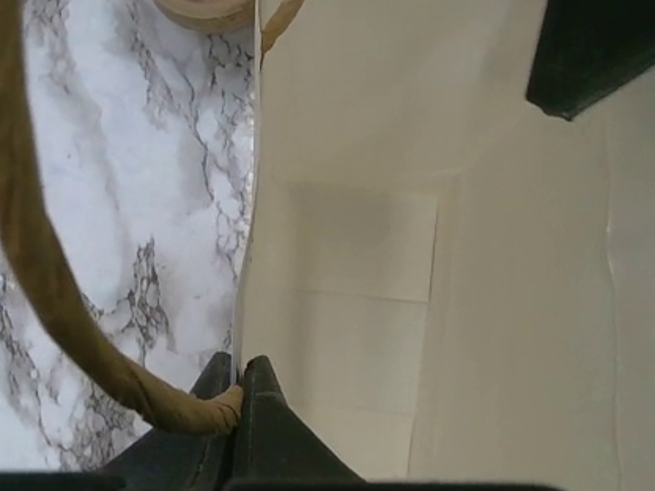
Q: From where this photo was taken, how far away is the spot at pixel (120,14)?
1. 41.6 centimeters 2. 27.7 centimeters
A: 1
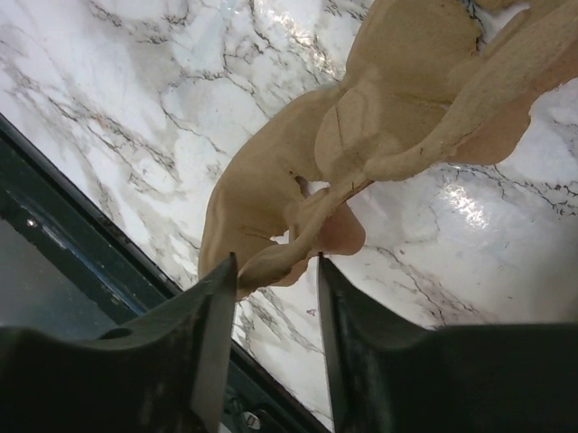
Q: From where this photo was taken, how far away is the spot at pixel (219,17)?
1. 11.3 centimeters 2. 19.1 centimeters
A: 2
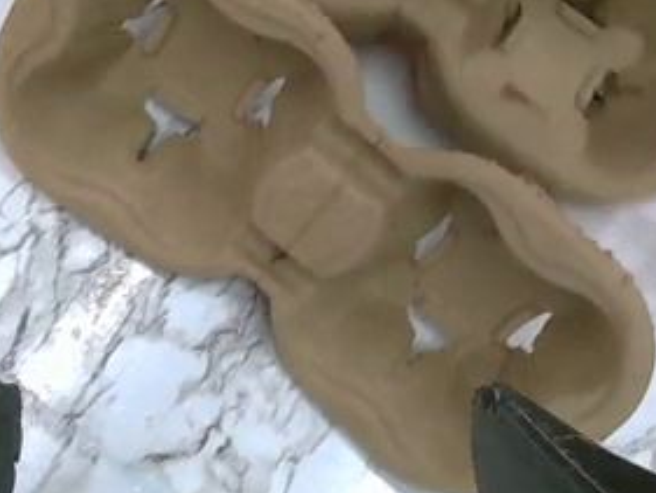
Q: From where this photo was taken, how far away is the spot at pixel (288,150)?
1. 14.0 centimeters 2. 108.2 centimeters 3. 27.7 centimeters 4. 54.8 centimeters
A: 3
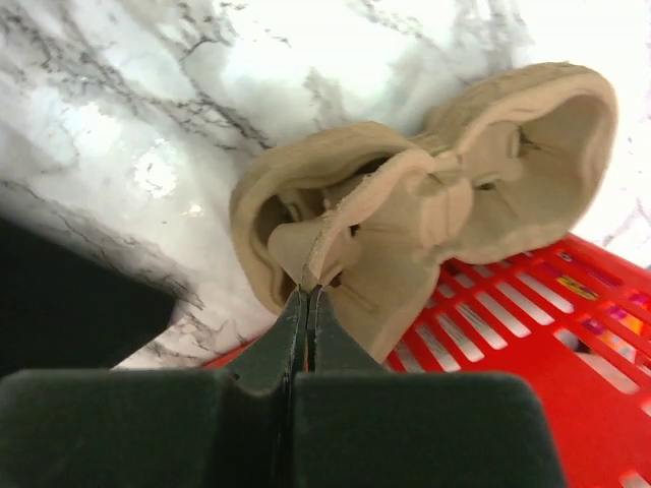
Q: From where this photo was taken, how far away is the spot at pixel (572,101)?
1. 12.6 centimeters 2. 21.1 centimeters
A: 2
